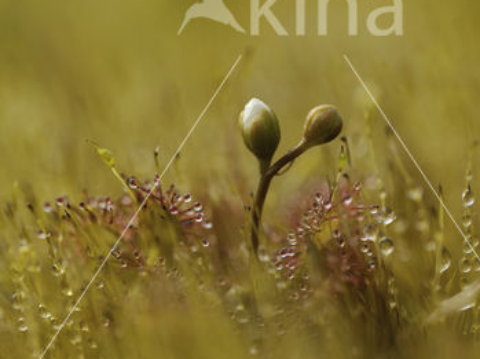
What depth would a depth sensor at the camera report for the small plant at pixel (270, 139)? 115 millimeters
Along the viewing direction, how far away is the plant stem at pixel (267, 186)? 116 millimeters
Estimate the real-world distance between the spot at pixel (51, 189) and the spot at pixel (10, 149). 10 millimeters
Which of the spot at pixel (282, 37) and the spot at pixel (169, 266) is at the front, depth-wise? The spot at pixel (169, 266)
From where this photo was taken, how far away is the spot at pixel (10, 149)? 141 millimeters
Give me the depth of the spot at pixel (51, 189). 133 millimeters
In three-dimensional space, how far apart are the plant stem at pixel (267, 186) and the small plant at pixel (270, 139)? 4 millimeters
